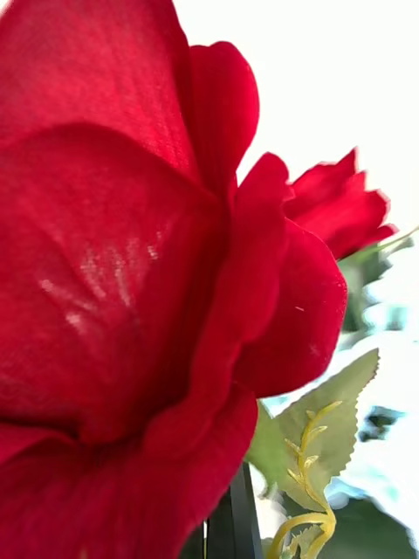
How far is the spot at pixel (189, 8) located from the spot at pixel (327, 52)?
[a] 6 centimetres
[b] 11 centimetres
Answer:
b
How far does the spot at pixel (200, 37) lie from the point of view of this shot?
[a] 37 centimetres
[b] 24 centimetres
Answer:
b
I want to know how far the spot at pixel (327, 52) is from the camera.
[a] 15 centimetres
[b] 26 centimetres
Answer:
b
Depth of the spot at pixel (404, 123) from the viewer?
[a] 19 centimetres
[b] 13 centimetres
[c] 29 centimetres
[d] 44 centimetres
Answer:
c
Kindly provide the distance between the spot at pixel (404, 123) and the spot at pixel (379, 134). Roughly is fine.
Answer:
3 centimetres
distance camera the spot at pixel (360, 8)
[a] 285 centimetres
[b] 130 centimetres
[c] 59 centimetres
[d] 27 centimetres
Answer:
d
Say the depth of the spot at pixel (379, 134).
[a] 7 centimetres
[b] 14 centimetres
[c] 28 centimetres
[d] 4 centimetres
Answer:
c
